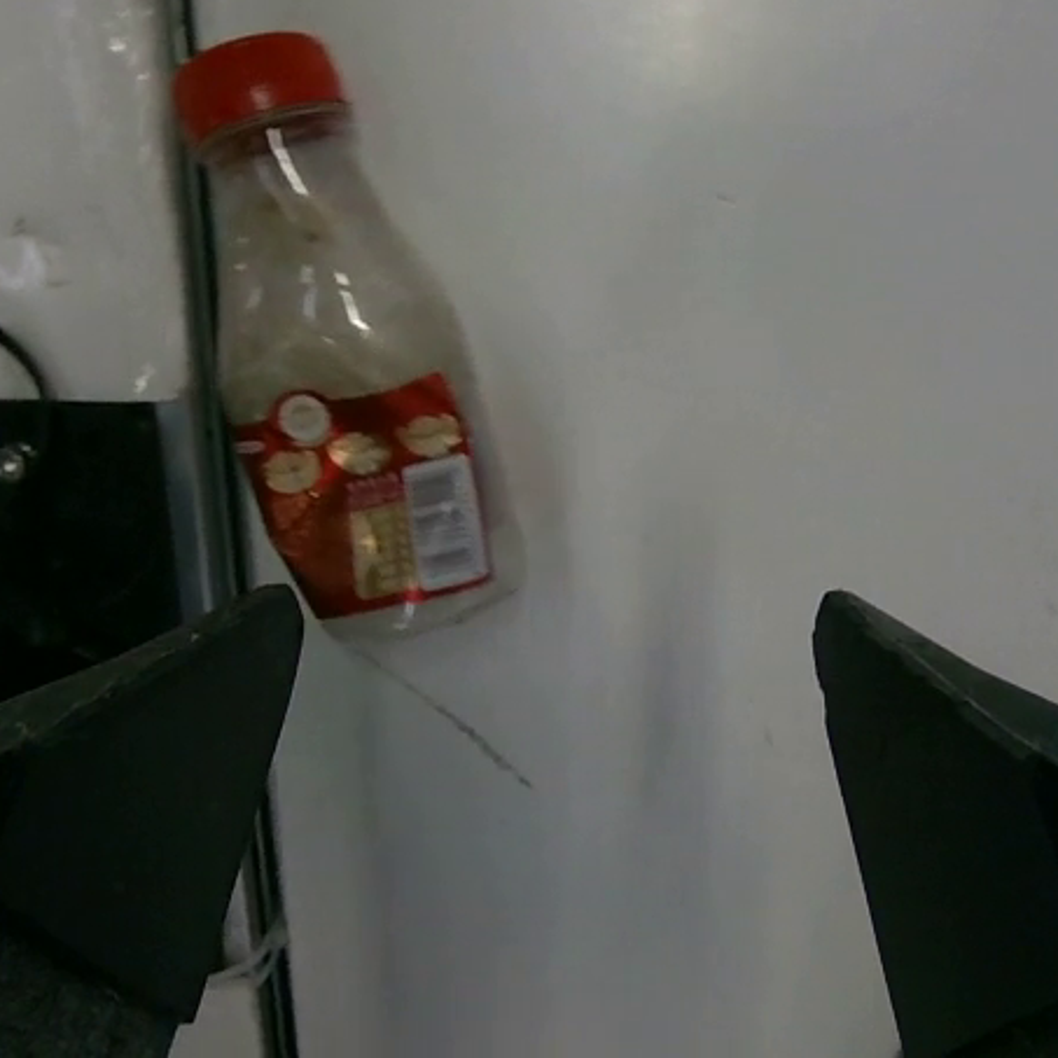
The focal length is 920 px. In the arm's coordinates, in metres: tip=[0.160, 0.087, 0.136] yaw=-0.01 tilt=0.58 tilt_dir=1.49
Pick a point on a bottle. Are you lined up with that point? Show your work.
Bottle: at (346, 374)
Where the gripper would land: (554, 433)
Gap right in the image ≈ -0.050 m
Gap up in the image ≈ 0.024 m
Image right, in the arm's axes = (cos(yaw), sin(yaw)) = (cos(-0.01), sin(-0.01)) = (1.000, -0.010)
Image up, in the arm's axes = (-sin(yaw), cos(yaw)) = (0.010, 1.000)
Move = gap right · image right + gap up · image up = -0.050 · (1.000, -0.010) + 0.024 · (0.010, 1.000) = (-0.050, 0.025) m
Target = tip + move = (0.160, 0.087) + (-0.050, 0.025) = (0.110, 0.112) m
Length of the move = √((-0.050)² + 0.025²) = 0.056 m
Lined up (within 0.02 m)? 0.056 ≥ 0.02, so no
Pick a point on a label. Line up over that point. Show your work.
Label: at (367, 486)
Where the gripper would land: (554, 433)
Gap right in the image ≈ -0.047 m
Gap up in the image ≈ -0.003 m
Image right, in the arm's axes = (cos(yaw), sin(yaw)) = (cos(-0.01), sin(-0.01)) = (1.000, -0.010)
Image up, in the arm's axes = (-sin(yaw), cos(yaw)) = (0.010, 1.000)
Move = gap right · image right + gap up · image up = -0.047 · (1.000, -0.010) + (-0.003) · (0.010, 1.000) = (-0.047, -0.003) m
Target = tip + move = (0.160, 0.087) + (-0.047, -0.003) = (0.113, 0.084) m
Length of the move = √((-0.047)² + (-0.003)²) = 0.047 m
Lined up before moving (within 0.02 m)? 0.047 ≥ 0.02, so no
